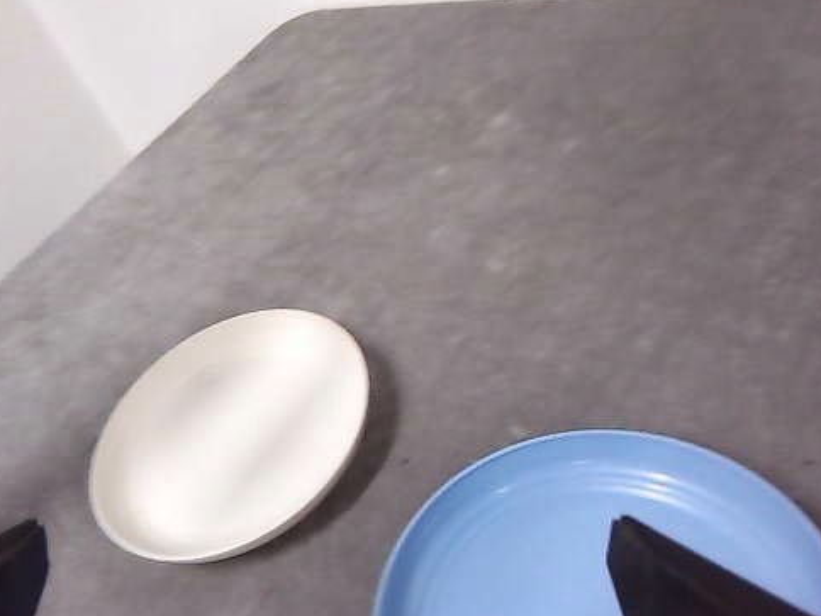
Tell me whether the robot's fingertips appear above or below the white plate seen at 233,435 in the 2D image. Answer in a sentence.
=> The robot's fingertips appear below the white plate seen at 233,435 in the 2D image.
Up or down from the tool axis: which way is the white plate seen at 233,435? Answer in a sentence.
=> To aim directly at the white plate seen at 233,435, the end effector must shift, in its own frame, down.
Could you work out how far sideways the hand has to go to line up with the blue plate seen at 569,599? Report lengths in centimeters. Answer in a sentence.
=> The left/right gap between the gripper fingers and the blue plate seen at 569,599 measures 11.2 cm right.
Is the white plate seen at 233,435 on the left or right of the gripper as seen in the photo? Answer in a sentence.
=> To center on the white plate seen at 233,435, the arm must translate left.
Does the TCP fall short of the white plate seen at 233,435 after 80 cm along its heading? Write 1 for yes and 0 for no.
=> 0
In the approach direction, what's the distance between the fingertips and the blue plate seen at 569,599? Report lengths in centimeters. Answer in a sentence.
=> Along where the gripper points, the separation between its tips and the blue plate seen at 569,599 is 18.7 cm.
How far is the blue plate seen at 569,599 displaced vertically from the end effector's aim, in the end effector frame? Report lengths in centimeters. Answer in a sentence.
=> In the eye-in-hand camera, the up/down gap between the gripper's aim and the blue plate seen at 569,599 is 16.1 cm down.
